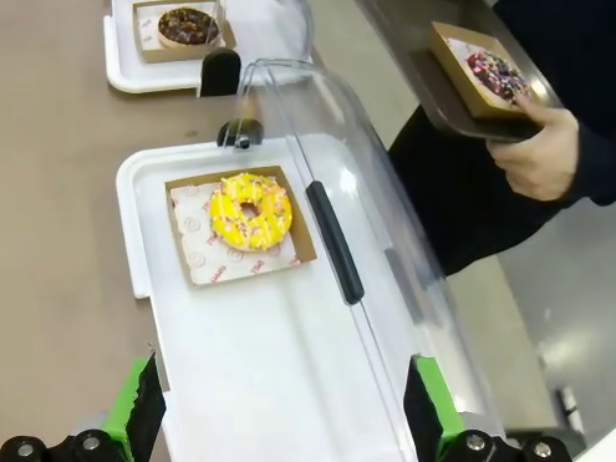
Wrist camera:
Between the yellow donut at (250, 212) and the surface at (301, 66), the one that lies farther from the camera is the yellow donut at (250, 212).
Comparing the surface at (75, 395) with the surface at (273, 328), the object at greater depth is the surface at (273, 328).
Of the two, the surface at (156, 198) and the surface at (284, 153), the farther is the surface at (284, 153).
